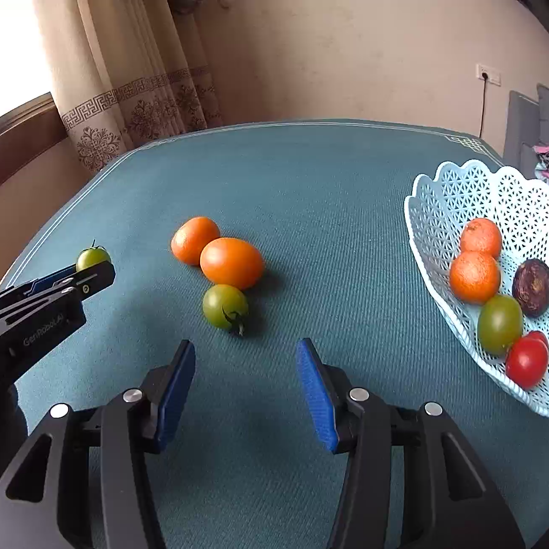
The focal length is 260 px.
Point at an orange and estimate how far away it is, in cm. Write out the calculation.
Position in the image: (232, 262)
Edges: (201, 255), (263, 269)
Size in pixels = √((263 − 201)² + (269 − 255)²) = 64 px
Physical size ≈ 4.5 cm
Depth = focal length × physical size / size in pixels = 260 × 4.5 / 64 = 18.3 cm
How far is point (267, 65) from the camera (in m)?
0.997
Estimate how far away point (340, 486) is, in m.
0.091
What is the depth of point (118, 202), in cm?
33.7
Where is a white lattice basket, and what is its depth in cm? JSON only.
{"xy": [434, 199], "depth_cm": 15.3}
